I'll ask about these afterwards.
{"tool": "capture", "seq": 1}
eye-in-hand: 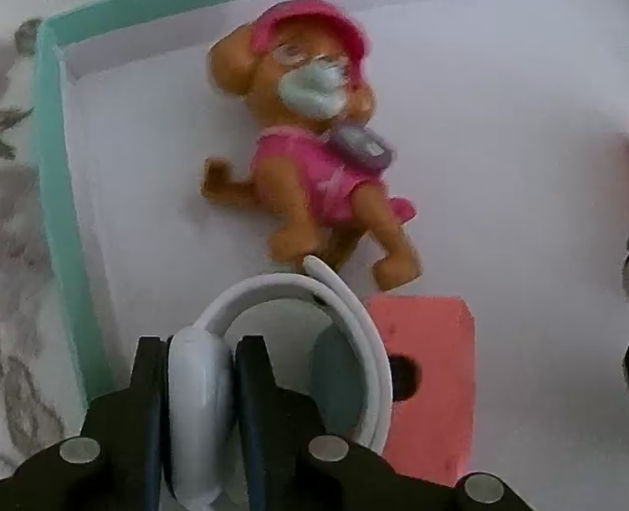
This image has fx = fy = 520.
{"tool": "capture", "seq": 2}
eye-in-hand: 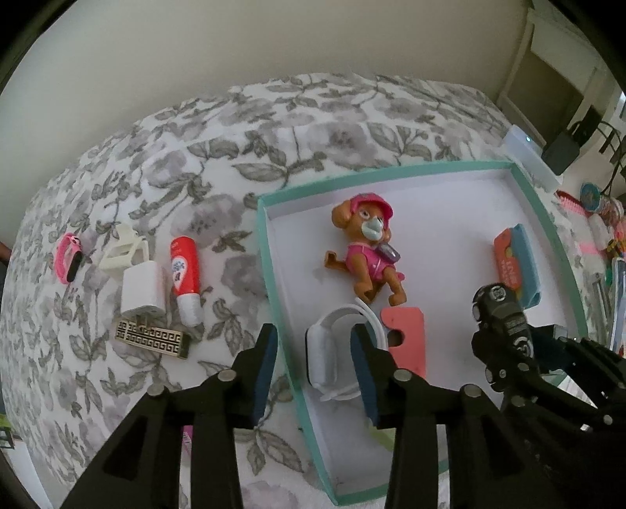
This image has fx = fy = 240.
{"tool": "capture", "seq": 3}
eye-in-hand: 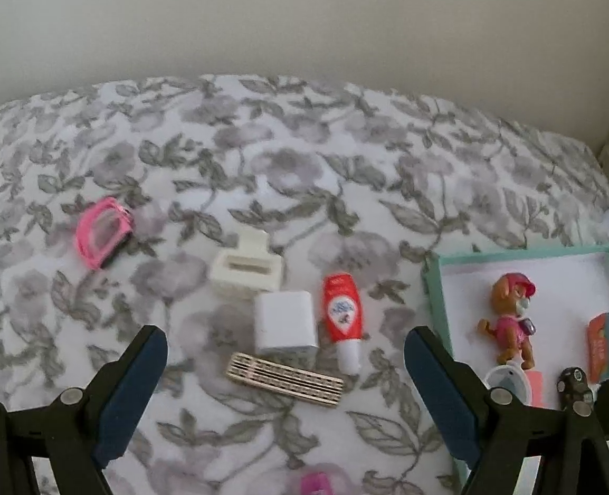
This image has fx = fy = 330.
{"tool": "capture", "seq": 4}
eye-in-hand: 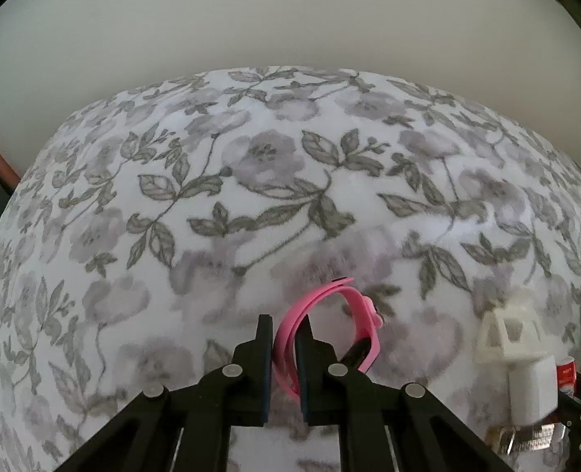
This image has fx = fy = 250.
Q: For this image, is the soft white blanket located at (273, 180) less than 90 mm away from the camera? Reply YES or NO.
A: NO
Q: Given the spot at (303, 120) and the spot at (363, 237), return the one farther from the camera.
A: Farther: the spot at (303, 120)
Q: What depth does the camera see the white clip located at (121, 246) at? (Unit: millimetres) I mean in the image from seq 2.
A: Somewhere near 179 mm.
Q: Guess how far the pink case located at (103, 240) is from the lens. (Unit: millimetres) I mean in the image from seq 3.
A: It's about 263 mm away.
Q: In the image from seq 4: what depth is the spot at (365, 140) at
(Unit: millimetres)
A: Close to 207 mm.
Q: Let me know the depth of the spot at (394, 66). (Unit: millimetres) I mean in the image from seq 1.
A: It's about 167 mm away.
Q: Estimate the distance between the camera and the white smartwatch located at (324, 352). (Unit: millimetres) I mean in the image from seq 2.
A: Depth: 135 mm.
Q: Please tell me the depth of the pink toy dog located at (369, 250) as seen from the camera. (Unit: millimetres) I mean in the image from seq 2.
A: Around 159 mm.
